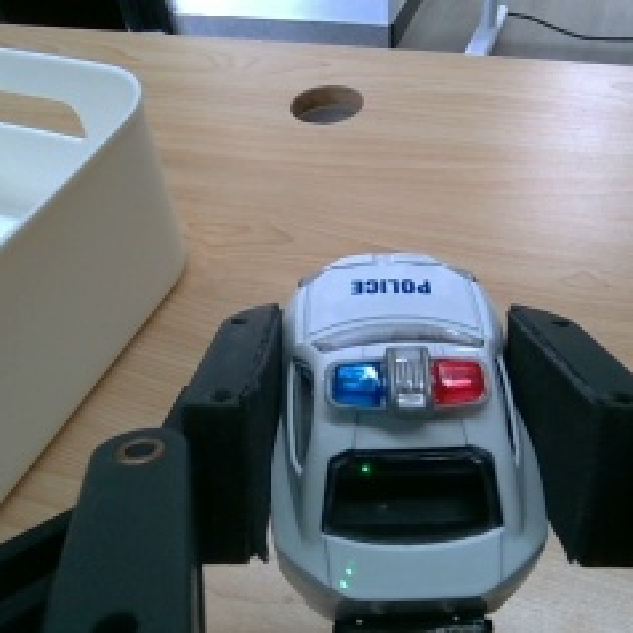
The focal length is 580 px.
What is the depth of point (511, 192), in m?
0.314
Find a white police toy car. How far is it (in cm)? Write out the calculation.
Pixel: (405, 480)
Edges: (278, 442), (525, 429)
Apparent size = √((525 - 278)² + (442 - 429)²) = 247 px
Actual size ≈ 3.8 cm
Depth = focal length · actual size / apparent size = 580 · 3.8 / 247 = 8.9 cm
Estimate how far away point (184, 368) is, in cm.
25.5
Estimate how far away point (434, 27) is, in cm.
180.3
